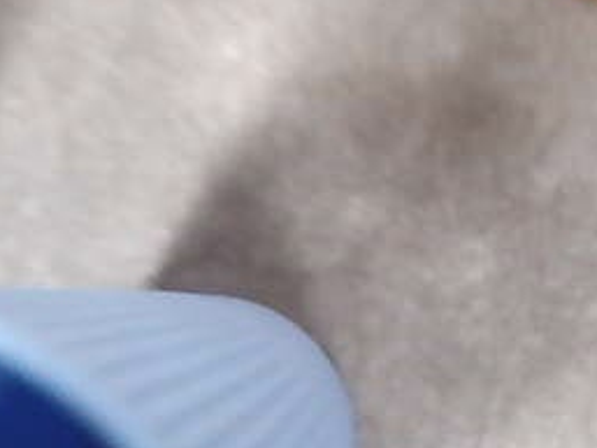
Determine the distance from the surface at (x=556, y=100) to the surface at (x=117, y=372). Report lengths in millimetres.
108 mm.
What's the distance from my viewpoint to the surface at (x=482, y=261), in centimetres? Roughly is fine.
19 cm.
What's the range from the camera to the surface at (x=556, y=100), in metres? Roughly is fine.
0.18 m.
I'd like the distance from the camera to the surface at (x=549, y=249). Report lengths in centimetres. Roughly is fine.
18 cm.
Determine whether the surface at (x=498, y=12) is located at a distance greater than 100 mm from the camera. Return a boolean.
True
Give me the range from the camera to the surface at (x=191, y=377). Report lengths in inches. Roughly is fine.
5 in.
